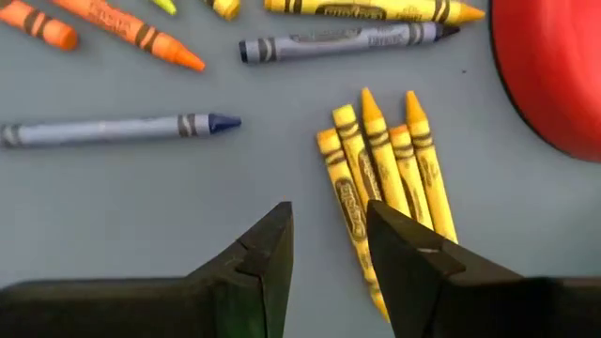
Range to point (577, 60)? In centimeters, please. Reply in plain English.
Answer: The z-distance from the camera to point (577, 60) is 11.3 centimeters.
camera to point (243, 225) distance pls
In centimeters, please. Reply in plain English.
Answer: The camera is separated from point (243, 225) by 12.9 centimeters.
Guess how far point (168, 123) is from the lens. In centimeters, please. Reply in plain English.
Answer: Measured from the camera, point (168, 123) is 11.4 centimeters away.
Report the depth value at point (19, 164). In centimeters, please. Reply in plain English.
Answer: From the viewpoint of this photo, point (19, 164) is 11.4 centimeters away.
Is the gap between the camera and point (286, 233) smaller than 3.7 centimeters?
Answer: no
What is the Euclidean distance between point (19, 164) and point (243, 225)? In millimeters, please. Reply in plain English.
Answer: The segment joining point (19, 164) and point (243, 225) has a length of 87 millimeters.
